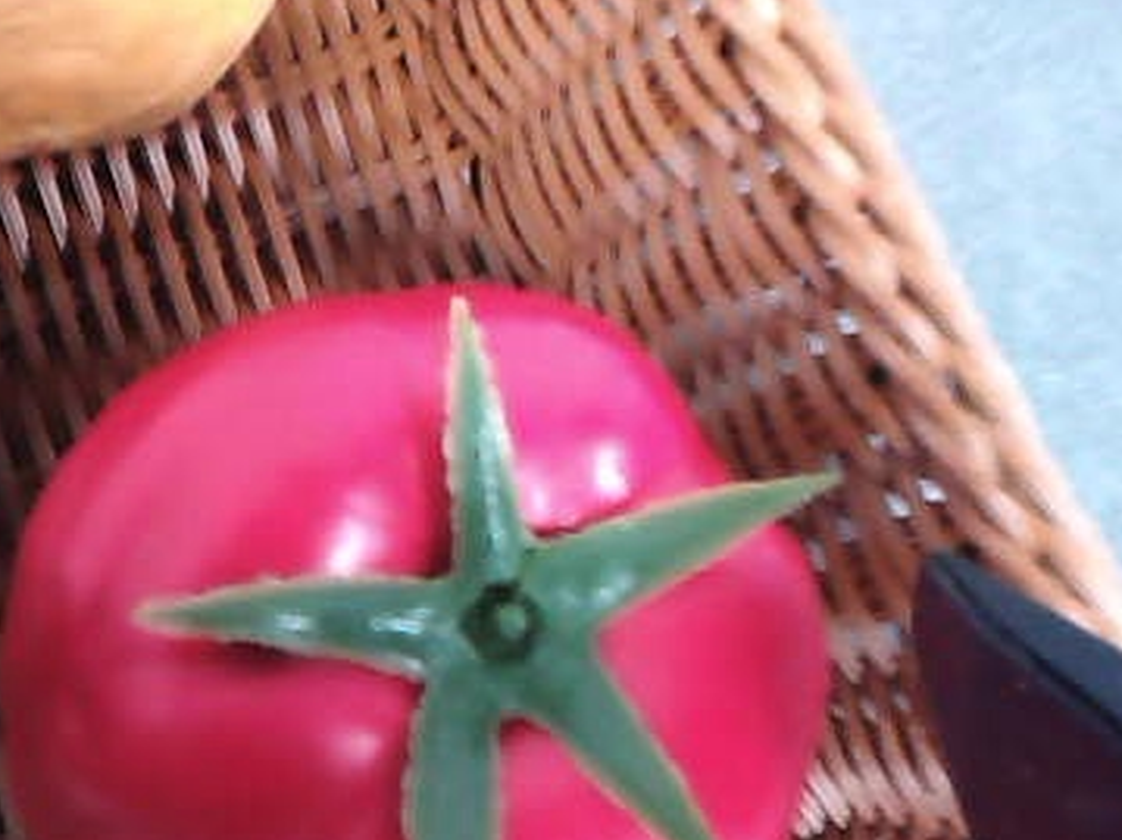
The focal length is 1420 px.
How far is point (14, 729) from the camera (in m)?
0.133
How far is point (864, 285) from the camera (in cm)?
15.6
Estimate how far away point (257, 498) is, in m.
0.126
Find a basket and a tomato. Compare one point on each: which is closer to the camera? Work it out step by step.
Basket: at (548, 64), depth ~ 19.1 cm
Tomato: at (217, 791), depth ~ 12.0 cm
Compare the depths: 12.0 < 19.1
Closer to the camera: tomato
